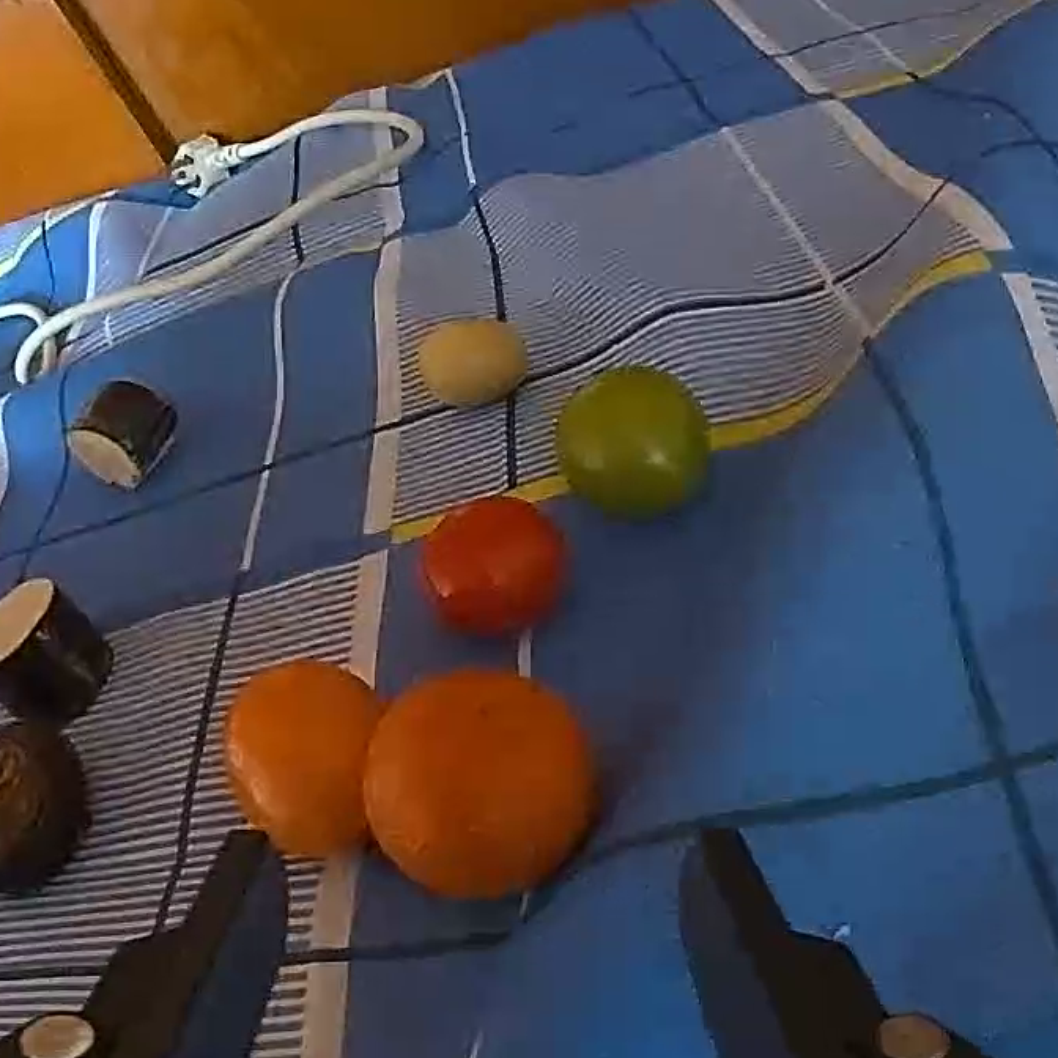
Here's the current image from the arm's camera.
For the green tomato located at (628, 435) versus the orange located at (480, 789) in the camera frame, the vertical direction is up.
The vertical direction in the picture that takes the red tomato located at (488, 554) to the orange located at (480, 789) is down.
